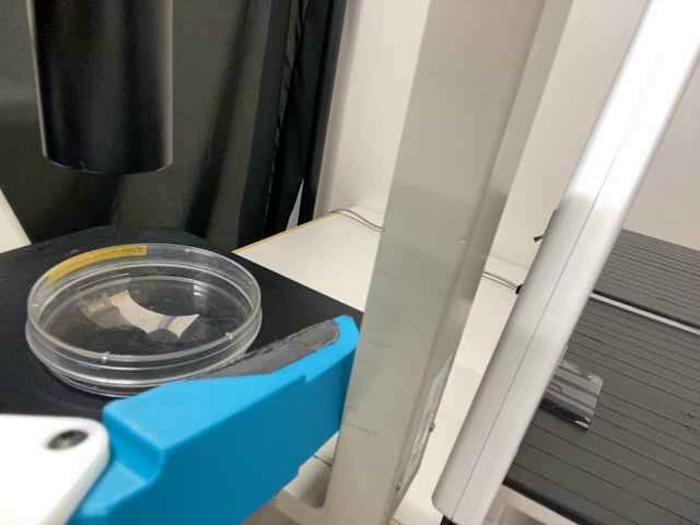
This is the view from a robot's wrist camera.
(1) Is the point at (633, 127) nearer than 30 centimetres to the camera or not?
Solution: Yes
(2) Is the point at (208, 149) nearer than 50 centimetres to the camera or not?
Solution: No
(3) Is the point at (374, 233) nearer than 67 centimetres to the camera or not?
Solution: No
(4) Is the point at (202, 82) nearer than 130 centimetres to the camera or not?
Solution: Yes
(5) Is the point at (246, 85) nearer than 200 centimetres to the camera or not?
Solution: Yes
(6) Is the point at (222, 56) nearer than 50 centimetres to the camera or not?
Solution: No
